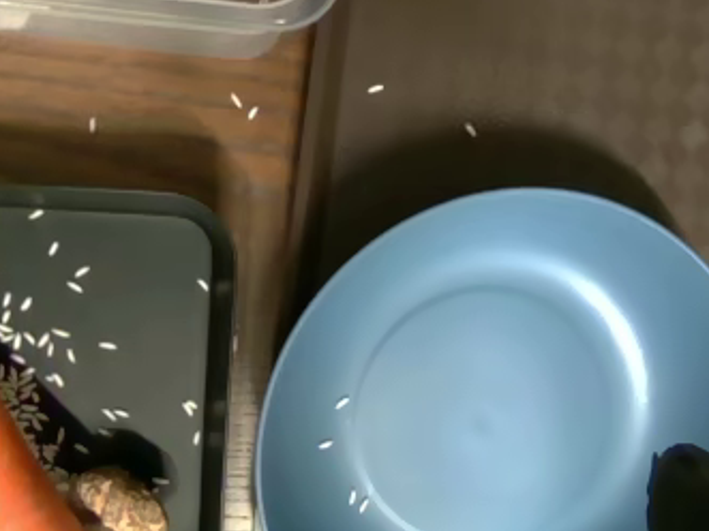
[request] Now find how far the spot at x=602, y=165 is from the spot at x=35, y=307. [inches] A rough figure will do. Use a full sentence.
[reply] Between the spot at x=35, y=307 and the spot at x=602, y=165, the distance is 10 inches.
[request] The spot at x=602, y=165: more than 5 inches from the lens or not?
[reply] yes
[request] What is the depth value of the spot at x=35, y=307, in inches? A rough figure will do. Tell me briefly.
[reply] The depth of the spot at x=35, y=307 is 11 inches.
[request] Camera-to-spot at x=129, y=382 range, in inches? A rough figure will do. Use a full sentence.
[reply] By my estimate, the spot at x=129, y=382 is 11 inches from the camera.
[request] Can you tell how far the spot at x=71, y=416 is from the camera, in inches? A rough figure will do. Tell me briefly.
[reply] The camera depth at the spot at x=71, y=416 is 11 inches.
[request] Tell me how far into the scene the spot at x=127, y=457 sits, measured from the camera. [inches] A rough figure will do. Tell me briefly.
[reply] The depth of the spot at x=127, y=457 is 11 inches.
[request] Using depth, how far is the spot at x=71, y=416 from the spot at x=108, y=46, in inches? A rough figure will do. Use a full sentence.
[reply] Between the spot at x=71, y=416 and the spot at x=108, y=46, the distance is 6 inches.
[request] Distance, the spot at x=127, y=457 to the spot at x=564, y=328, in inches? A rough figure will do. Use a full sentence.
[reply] The spot at x=564, y=328 lies at a distance from the spot at x=127, y=457 of about 8 inches.
